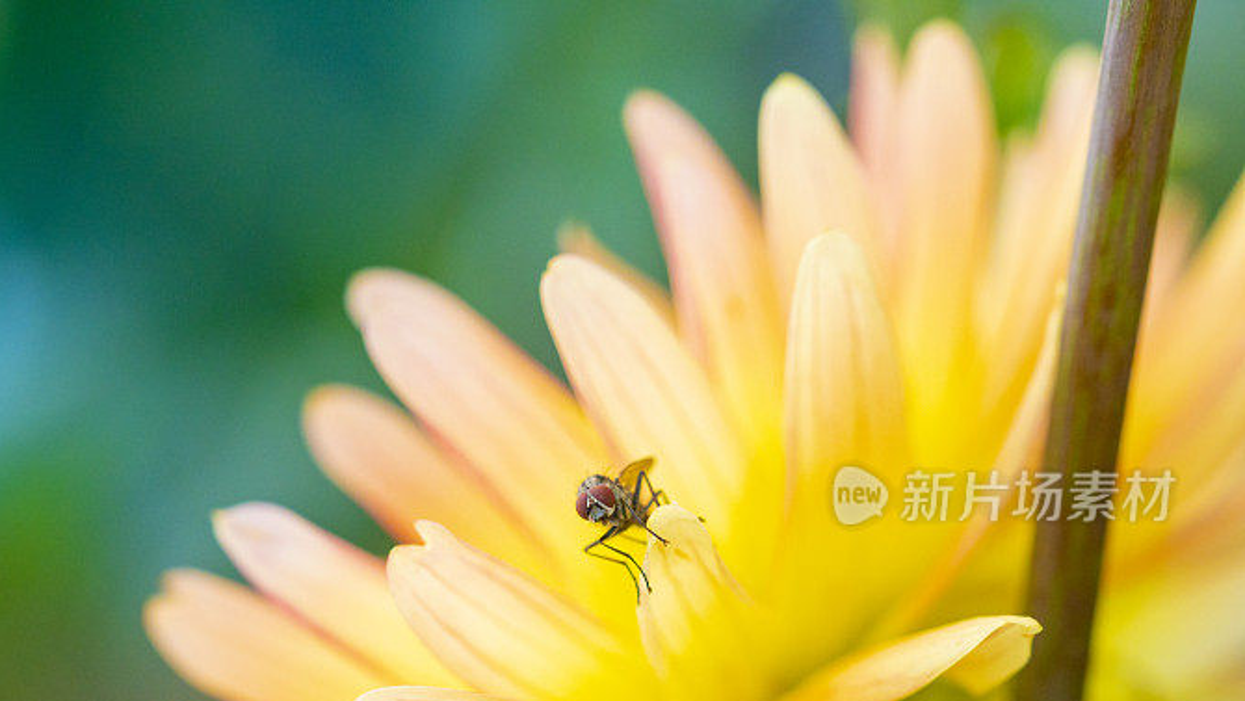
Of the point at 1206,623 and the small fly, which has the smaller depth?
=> small fly
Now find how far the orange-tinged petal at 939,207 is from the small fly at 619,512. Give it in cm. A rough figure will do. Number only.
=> 3
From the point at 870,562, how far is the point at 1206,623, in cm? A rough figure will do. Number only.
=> 3
